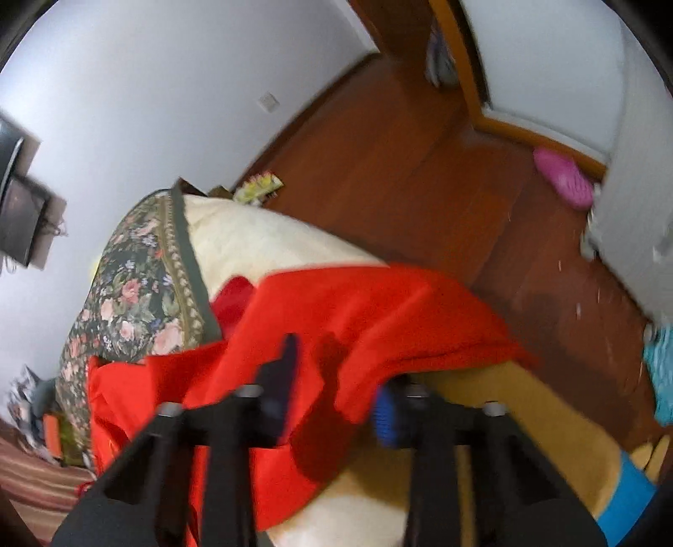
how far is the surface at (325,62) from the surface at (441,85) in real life 78.0 cm
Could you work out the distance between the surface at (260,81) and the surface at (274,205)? Roughly 75.1 cm.
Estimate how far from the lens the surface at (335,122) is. Looks like 120.4 cm.
